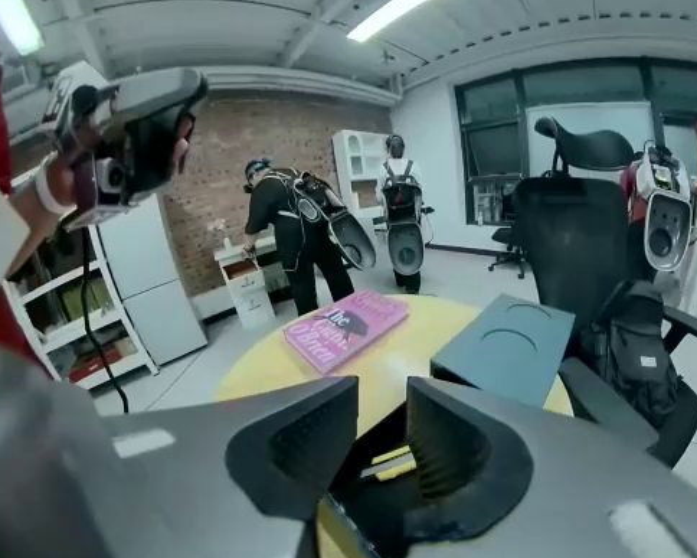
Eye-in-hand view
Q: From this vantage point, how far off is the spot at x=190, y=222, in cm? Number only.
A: 201.9
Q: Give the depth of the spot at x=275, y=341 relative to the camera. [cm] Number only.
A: 49.0
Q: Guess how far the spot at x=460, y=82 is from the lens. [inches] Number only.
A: 84.1
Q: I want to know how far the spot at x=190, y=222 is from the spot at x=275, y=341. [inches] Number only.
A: 88.2
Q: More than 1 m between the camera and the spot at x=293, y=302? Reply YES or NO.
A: YES
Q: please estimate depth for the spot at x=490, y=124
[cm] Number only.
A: 213.6
